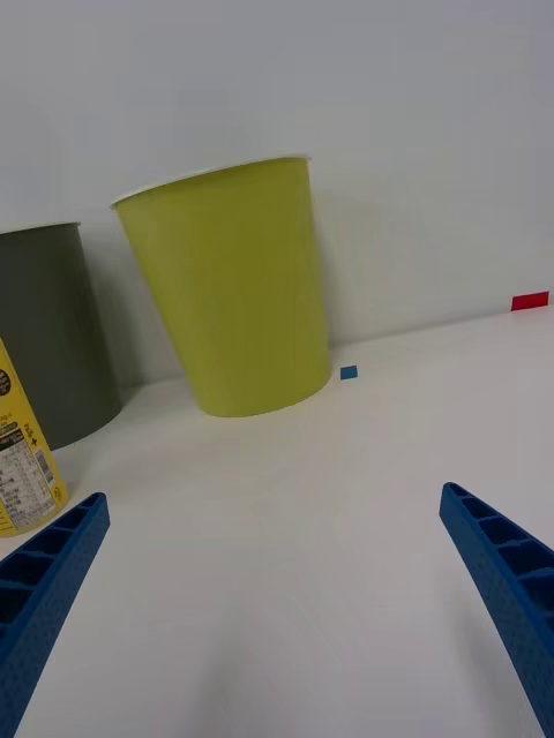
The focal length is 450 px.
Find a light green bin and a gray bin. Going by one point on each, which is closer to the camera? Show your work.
Light green bin: at (238, 300), depth ≈ 41.7 cm
Gray bin: at (52, 329), depth ≈ 47.2 cm
Comparison: 41.7 < 47.2
Closer: light green bin
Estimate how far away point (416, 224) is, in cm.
54.9
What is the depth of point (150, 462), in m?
0.414
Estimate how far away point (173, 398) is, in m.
0.566
